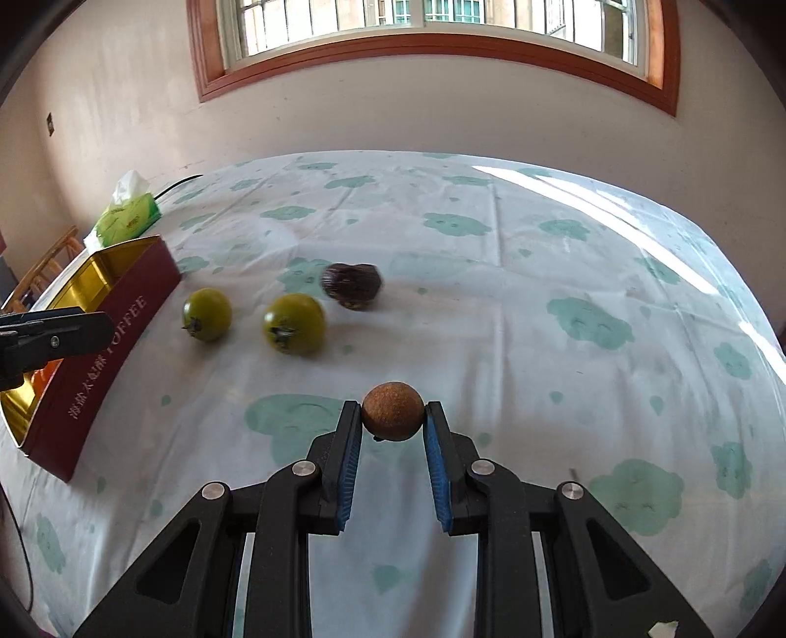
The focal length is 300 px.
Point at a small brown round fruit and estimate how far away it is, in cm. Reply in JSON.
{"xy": [393, 411], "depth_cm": 10.2}
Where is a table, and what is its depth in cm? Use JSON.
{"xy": [540, 275], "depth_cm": 21.3}
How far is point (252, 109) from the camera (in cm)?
70.9
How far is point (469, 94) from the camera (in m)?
0.585
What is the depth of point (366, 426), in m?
0.109
